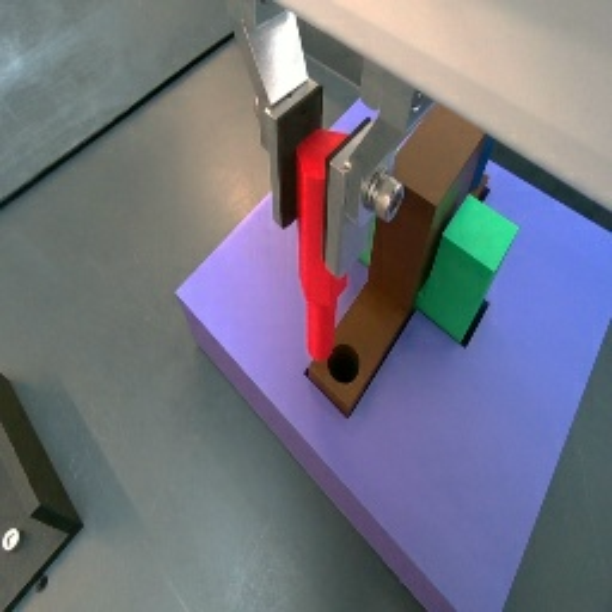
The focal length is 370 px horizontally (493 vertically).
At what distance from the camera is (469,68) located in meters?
0.063

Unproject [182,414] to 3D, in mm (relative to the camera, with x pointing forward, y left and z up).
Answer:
(275, 86, -61)

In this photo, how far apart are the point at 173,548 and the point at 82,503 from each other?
70 millimetres

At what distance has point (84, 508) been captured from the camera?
250 mm

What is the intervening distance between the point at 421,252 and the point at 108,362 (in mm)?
245

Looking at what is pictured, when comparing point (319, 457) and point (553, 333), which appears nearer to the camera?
point (319, 457)

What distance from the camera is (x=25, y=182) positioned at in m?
0.378

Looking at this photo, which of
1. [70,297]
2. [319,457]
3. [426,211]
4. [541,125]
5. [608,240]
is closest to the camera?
[541,125]

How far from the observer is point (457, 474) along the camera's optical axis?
0.656ft

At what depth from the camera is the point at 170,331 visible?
0.306 m

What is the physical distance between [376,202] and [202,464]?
0.664 ft

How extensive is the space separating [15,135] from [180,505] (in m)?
0.334

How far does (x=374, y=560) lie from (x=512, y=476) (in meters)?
0.091

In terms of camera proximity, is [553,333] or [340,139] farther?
[553,333]

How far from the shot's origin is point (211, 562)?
234 millimetres

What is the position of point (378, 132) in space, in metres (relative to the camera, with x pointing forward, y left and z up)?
(0.109, -0.023, 0.038)

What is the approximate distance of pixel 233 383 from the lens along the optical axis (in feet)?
0.909

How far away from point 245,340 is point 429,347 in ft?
0.379

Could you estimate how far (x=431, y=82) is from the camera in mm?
70

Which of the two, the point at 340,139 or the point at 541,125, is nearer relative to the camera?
the point at 541,125

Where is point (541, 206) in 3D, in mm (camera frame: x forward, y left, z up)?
(277, -182, 56)

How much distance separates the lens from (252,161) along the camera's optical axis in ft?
1.269

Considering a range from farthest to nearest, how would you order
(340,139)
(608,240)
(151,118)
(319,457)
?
1. (151,118)
2. (608,240)
3. (319,457)
4. (340,139)
